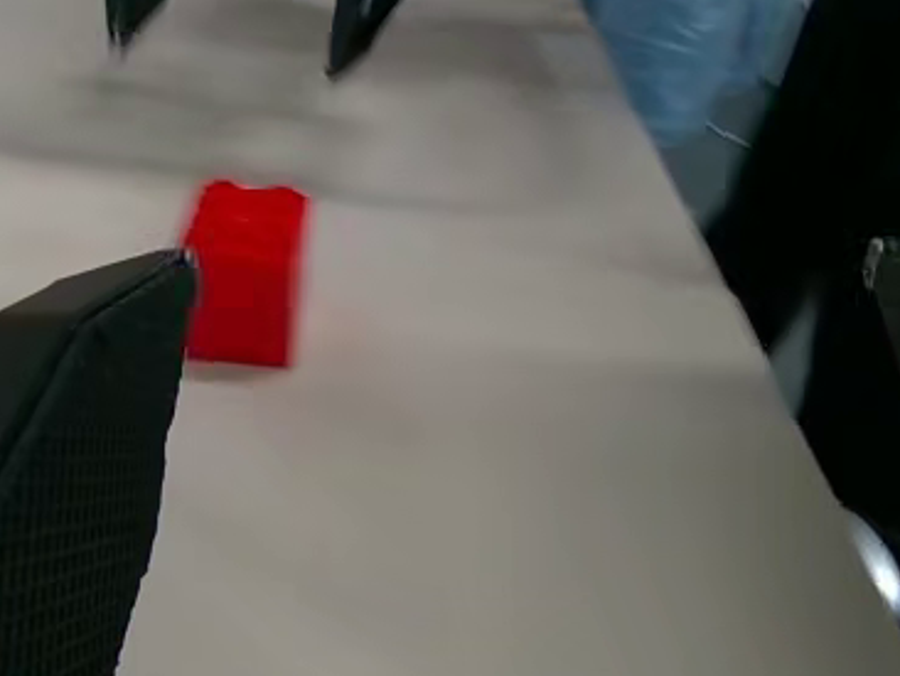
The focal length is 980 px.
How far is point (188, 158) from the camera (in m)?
0.32
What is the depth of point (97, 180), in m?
0.31
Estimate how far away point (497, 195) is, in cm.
32.7
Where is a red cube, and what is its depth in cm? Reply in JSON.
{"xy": [244, 229], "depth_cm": 23.9}
